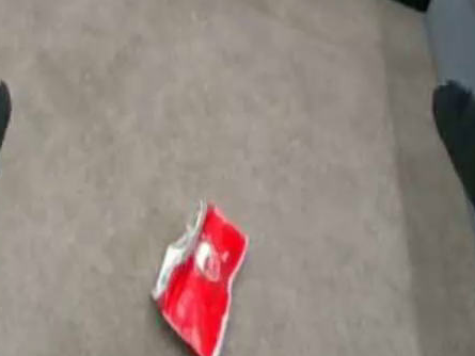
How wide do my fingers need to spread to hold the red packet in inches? 3.5 inches
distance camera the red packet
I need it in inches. 23.0 inches
